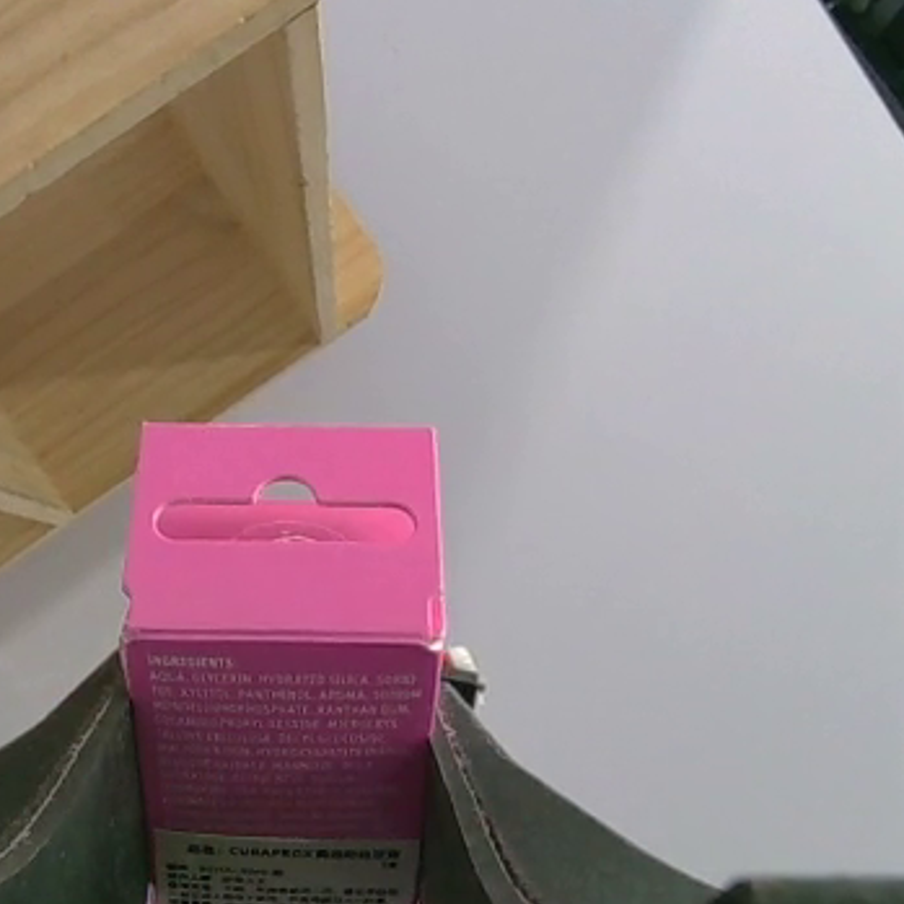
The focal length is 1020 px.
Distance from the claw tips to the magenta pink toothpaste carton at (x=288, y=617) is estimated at 35 mm.
